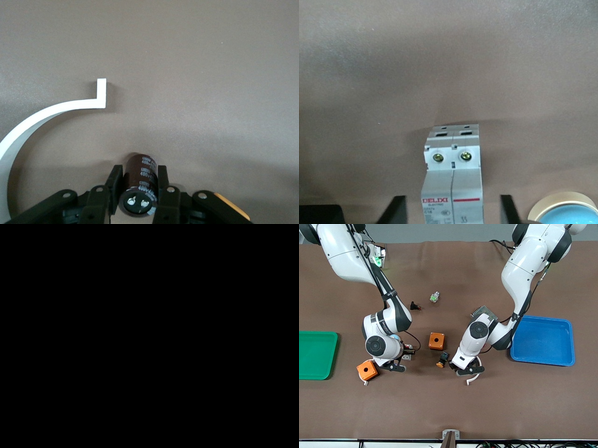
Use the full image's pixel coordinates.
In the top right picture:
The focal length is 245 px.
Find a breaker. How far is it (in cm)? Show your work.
Pixel: (452, 195)
Endpoints: (420, 194), (483, 190)
Span in the image = √((483 - 420)² + (194 - 190)²) = 63 px
True span ≈ 3.6 cm
Depth = focal length × true span / span in the image = 245 × 3.6 / 63 = 14.0 cm
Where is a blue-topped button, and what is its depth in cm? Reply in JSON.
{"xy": [567, 222], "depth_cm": 19.2}
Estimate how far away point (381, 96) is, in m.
0.187
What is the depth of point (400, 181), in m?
0.213
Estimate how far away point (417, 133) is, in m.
0.197
